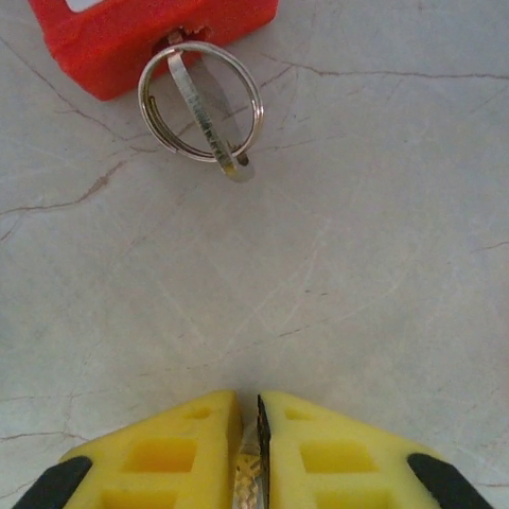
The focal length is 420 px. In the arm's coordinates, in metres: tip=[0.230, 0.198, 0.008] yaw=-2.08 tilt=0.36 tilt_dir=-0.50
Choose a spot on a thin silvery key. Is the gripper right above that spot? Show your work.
Thin silvery key: pixel (253, 477)
Spot straight below the gripper: (246, 413)
Error right in the picture ≈ 0.002 m
Error up in the picture ≈ -0.015 m
Picture right, in the arm's axes = (cos(yaw), sin(yaw)) = (cos(-2.08), sin(-2.08)) = (-0.487, -0.873)
Picture up, in the arm's axes = (-sin(yaw), cos(yaw)) = (0.873, -0.487)
Move = error right * picture right + error up * picture up = 0.002 * (-0.487, -0.873) + (-0.015) * (0.873, -0.487) = (-0.014, 0.006) m
Goal = tip + move = (0.230, 0.198) + (-0.014, 0.006) = (0.216, 0.204) m
Length of the move = sqrt((-0.014)^2 + 0.006^2) = 0.015 m
Lined up (within 0.02 m)? 0.015 < 0.02, so yes
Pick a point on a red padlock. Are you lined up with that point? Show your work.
Red padlock: pixel (151, 32)
Spot straight below the gripper: (246, 413)
Error right in the picture ≈ -0.014 m
Error up in the picture ≈ 0.072 m
Picture right, in the arm's axes = (cos(yaw), sin(yaw)) = (cos(-2.08), sin(-2.08)) = (-0.487, -0.873)
Picture up, in the arm's axes = (-sin(yaw), cos(yaw)) = (0.873, -0.487)
Move = error right * picture right + error up * picture up = -0.014 * (-0.487, -0.873) + 0.072 * (0.873, -0.487) = (0.070, -0.023) m
Goal = tip + move = (0.230, 0.198) + (0.070, -0.023) = (0.300, 0.175) m
Length of the move = sqrt(0.070^2 + (-0.023)^2) = 0.074 m
Lined up (within 0.02 m)? 0.074 >= 0.02, so no
